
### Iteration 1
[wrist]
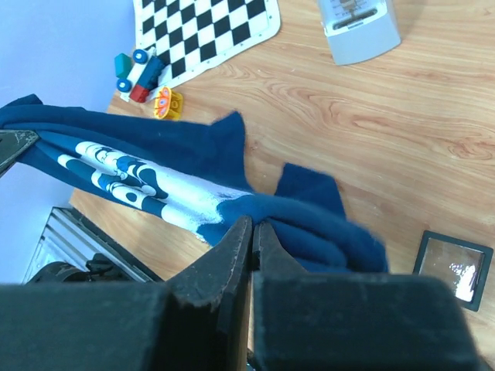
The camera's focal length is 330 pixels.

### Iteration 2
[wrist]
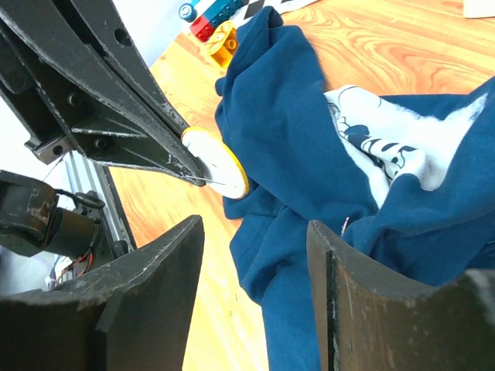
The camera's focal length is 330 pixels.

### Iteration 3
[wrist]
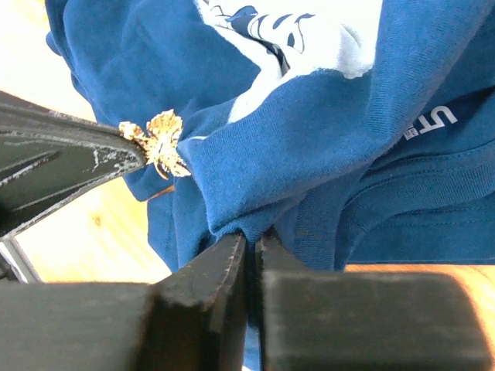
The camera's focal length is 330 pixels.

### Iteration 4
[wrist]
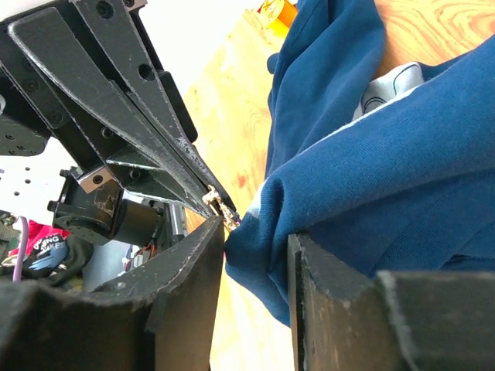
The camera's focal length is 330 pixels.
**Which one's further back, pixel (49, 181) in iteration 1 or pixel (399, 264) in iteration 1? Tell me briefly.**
pixel (49, 181) in iteration 1

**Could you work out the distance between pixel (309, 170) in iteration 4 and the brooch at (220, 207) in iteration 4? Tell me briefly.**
My estimate is 50 mm.

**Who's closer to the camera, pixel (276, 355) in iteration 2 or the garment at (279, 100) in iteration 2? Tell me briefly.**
pixel (276, 355) in iteration 2

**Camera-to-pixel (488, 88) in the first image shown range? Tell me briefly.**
Roughly 373 mm from the viewpoint.

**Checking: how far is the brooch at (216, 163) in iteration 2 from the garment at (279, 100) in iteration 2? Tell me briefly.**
Looks like 229 mm.

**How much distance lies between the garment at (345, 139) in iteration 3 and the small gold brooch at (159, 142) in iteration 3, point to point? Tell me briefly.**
Roughly 89 mm.

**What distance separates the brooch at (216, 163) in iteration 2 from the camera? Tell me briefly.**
Roughly 163 mm.

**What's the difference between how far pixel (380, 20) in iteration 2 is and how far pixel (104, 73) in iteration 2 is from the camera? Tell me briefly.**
202 mm, approximately.

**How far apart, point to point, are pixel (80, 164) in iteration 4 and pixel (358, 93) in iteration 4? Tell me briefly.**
Somewhere around 202 mm.

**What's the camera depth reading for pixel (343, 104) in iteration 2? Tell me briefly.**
Maybe 294 mm.

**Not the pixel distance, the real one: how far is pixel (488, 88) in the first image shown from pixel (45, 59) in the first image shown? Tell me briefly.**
I get 767 mm.

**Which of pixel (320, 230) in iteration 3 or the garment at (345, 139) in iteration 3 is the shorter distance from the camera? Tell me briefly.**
The closer one is the garment at (345, 139) in iteration 3.

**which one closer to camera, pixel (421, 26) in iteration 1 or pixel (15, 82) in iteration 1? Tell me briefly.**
That would be pixel (421, 26) in iteration 1.

